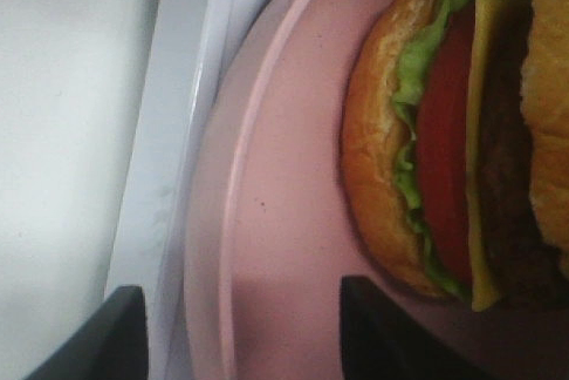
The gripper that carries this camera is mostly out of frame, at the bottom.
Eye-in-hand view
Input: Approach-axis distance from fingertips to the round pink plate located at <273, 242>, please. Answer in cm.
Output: 6.1 cm
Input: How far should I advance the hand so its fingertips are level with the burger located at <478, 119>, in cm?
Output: 5.4 cm
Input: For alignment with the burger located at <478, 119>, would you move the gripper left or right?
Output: Right
